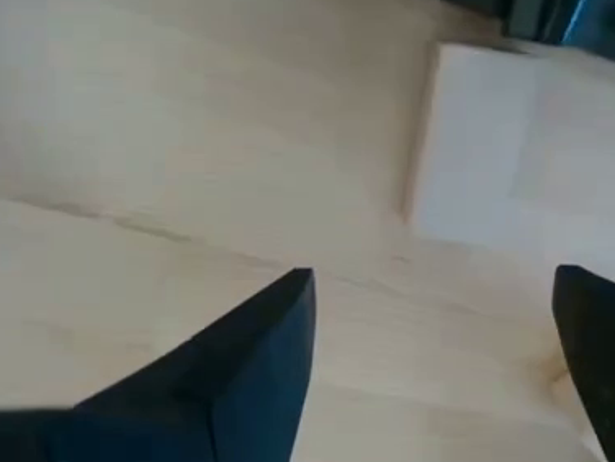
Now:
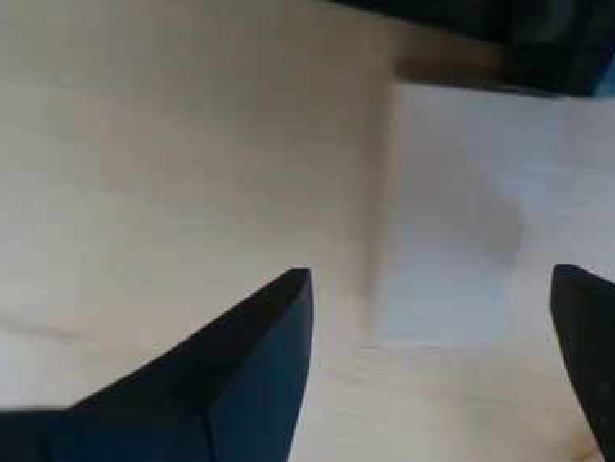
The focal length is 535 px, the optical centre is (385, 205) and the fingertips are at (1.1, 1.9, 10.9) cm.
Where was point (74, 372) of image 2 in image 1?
[180, 269]
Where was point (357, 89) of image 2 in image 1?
[405, 46]
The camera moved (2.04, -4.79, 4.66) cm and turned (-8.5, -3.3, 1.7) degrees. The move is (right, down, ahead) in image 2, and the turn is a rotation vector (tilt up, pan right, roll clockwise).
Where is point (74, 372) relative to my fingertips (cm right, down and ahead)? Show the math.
Match in image 1: (180, 269)
Lens distortion: small
Without the rotation = (180, 269) rotated by (8.5, 3.3, -1.7) degrees = (217, 194)
Parallax in y = 194 - 372 = -178 px
Pixels from centre = 194 - 205 = -11 px
Depth = (focal length × move down - pixels from centre × move ahead) / parallax = (535 × (-4.79) - (-11) × 4.66) / (-178) = (-2562.65 - (-51.26)) / (-178) = -2511.39 / (-178) = 14.1 cm
Right of the camera = (x - centre x) × depth / focal length = (74 - 385) × 14.1 / 535 = -8.2 cm
Down from the camera = (y - centre y) × depth / focal length = (372 - 205) × 14.1 / 535 = 4.4 cm
From the fingertips = (right, down, depth) - fingertips = (-8.2, 4.4, 14.1) - (1.1, 1.9, 10.9) = (-9.3, 2.5, 3.2) cm
Between the fingers? no
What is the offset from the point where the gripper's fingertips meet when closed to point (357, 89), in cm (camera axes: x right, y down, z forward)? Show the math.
Match in image 1: (405, 46)
Lens distortion: small
Without the rotation = (405, 46) rotated by (8.5, 3.3, -1.7) degrees = (432, -47)
Parallax in y = -47 - 89 = -136 px
Pixels from centre = -47 - 205 = -252 px
Depth = (focal length × move down - pixels from centre × move ahead) / parallax = (535 × (-4.79) - (-252) × 4.66) / (-136) = (-2562.65 - (-1174.32)) / (-136) = -1388.33 / (-136) = 10.2 cm
Right of the camera = (x - centre x) × depth / focal length = (357 - 385) × 10.2 / 535 = -0.5 cm
Down from the camera = (y - centre y) × depth / focal length = (89 - 205) × 10.2 / 535 = -2.2 cm
From the fingertips = (right, down, depth) - fingertips = (-0.5, -2.2, 10.2) - (1.1, 1.9, 10.9) = (-1.6, -4.1, -0.7) cm
Between the fingers? no
